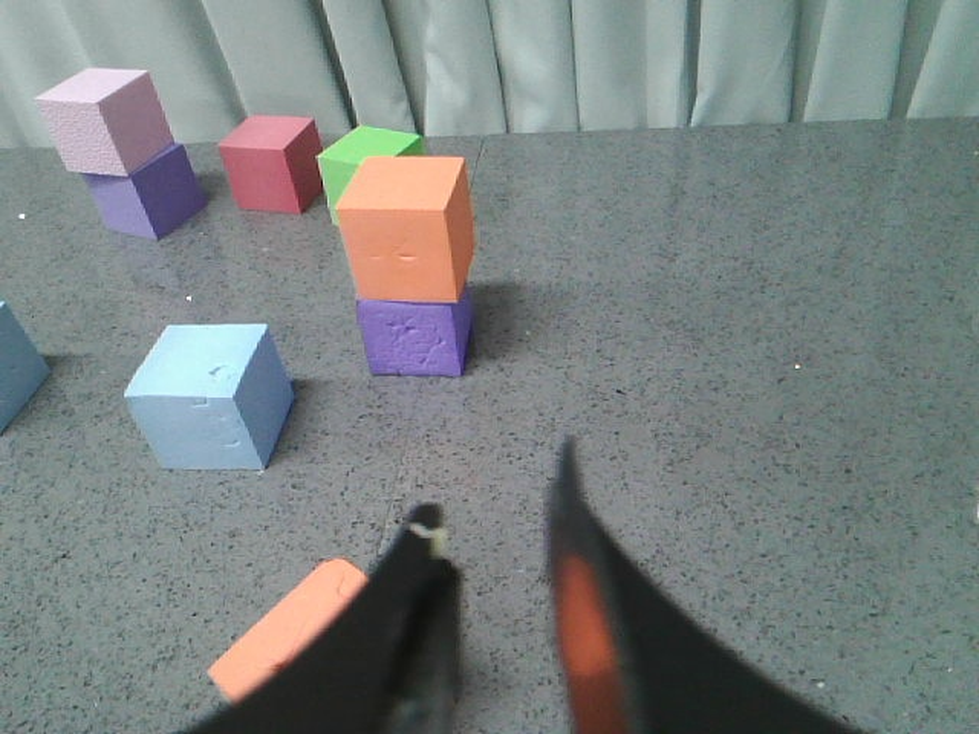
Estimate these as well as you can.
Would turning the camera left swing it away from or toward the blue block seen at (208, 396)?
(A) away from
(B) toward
B
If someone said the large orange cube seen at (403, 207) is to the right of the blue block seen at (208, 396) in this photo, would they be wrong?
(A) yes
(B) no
B
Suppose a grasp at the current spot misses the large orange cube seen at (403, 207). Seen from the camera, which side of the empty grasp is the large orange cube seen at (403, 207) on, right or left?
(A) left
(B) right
A
